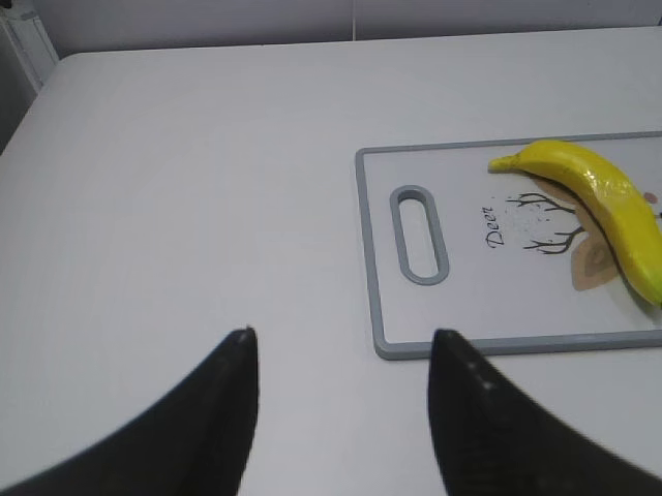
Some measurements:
Q: which of pixel (505, 166) and pixel (109, 434) does the camera see from farther away
A: pixel (505, 166)
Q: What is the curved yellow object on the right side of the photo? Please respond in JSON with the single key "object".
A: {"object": "banana"}
Q: Is pixel (417, 278) at less than 800 mm from the camera? Answer yes or no.
A: yes
Q: I'd like to know the distance between pixel (381, 80) and the board @ (454, 304). Use mm.
A: approximately 325 mm
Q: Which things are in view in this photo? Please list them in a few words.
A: Banana, grey-rimmed cutting board, white table, gripper fingers
Q: between the board @ (454, 304) and pixel (61, 205) which is further from camera
A: pixel (61, 205)
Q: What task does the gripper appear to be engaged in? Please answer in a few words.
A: Picking or placing a banana
